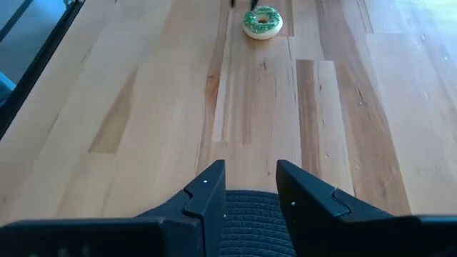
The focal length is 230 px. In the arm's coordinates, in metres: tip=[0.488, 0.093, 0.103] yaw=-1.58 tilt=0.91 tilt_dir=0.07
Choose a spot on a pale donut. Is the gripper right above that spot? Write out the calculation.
Pale donut: at (260, 31)
Where the gripper would land: (256, 213)
Error right in the image ≈ 0.015 m
Error up in the image ≈ 0.211 m
Image right, in the arm's axes = (cos(yaw), sin(yaw)) = (cos(-1.58), sin(-1.58)) = (-0.009, -1.000)
Image up, in the arm's axes = (-sin(yaw), cos(yaw)) = (1.000, -0.009)
Move = error right × image right + error up × image up = 0.015 × (-0.009, -1.000) + 0.211 × (1.000, -0.009) = (0.211, -0.017) m
Goal = tip + move = (0.488, 0.093) + (0.211, -0.017) = (0.699, 0.076) m
Distance to move = √(0.211² + (-0.017)²) = 0.212 m
Lined up (within 0.02 m)? 0.212 ≥ 0.02, so no
